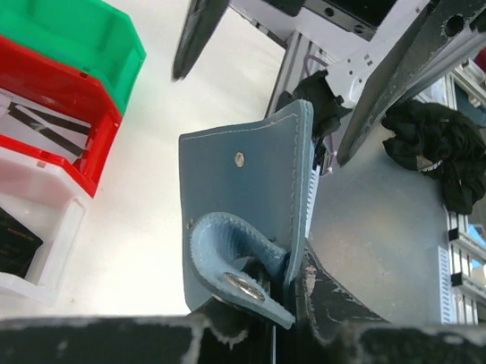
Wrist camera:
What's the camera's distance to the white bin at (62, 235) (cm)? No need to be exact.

41 centimeters

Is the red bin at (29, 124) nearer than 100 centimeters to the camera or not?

Yes

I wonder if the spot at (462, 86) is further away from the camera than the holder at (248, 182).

Yes

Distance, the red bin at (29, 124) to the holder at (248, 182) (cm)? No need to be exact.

43 centimeters

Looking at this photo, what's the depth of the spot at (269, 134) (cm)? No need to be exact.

12 centimeters

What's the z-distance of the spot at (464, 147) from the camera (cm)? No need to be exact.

86 centimeters

